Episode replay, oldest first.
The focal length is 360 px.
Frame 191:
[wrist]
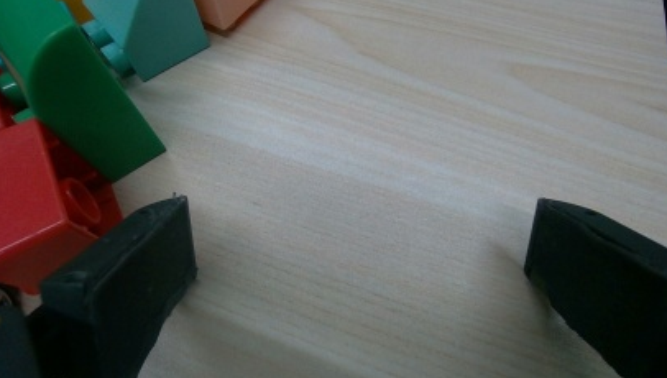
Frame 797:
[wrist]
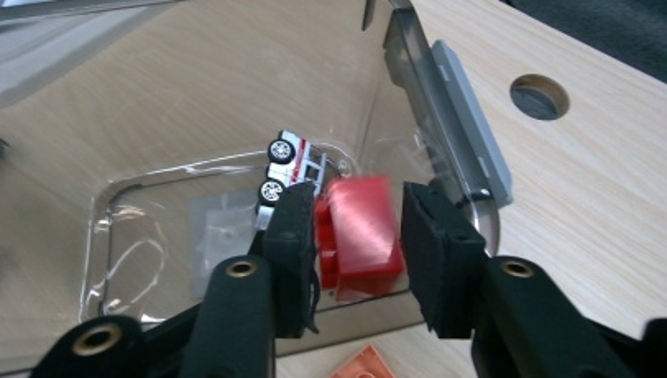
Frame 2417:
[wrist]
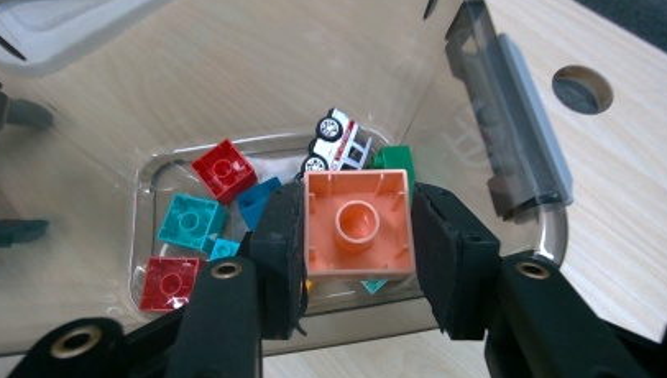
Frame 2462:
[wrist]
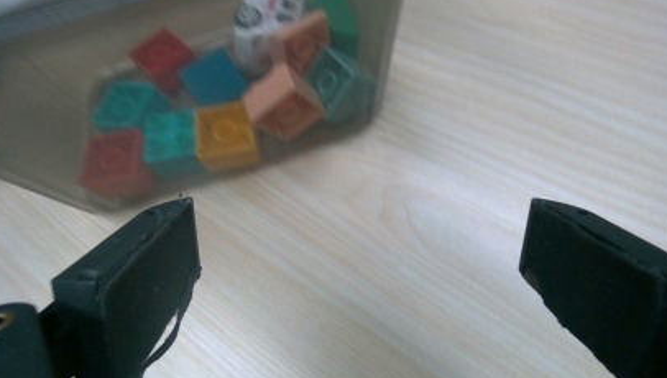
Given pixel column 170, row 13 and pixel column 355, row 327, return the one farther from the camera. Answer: Pixel column 355, row 327.
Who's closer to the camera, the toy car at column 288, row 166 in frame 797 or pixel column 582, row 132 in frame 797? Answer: The toy car at column 288, row 166 in frame 797.
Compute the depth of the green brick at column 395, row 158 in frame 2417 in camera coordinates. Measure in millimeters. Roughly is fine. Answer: 246 mm.
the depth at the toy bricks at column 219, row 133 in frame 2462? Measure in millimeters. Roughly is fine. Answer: 174 mm.
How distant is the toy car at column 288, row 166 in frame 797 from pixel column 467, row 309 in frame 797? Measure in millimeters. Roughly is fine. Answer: 164 mm.
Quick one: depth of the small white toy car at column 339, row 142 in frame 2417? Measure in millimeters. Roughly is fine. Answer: 229 mm.
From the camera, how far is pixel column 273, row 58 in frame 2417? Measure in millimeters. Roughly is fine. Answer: 307 mm.
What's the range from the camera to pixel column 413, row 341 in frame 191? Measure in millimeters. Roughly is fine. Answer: 90 mm.
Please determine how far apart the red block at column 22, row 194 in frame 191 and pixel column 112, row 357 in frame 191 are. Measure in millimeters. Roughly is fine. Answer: 43 mm.
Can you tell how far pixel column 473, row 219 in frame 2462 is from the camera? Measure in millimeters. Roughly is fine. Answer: 192 mm.
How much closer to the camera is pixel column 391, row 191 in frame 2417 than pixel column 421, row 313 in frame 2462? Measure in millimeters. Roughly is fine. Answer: 71 mm.
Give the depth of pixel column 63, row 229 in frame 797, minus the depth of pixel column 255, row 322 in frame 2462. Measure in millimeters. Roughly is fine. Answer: 74 mm.
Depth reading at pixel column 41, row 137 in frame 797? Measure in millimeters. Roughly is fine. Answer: 225 mm.
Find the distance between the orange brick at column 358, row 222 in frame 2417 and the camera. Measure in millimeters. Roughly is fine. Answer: 93 mm.
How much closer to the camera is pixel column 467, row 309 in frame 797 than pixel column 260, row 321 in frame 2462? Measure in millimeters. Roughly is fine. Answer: 104 mm.
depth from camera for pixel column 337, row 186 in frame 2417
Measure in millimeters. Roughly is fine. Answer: 99 mm.
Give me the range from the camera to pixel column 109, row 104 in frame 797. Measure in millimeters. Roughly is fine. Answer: 218 mm.
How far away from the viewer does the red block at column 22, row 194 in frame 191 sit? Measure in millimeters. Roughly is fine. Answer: 73 mm.
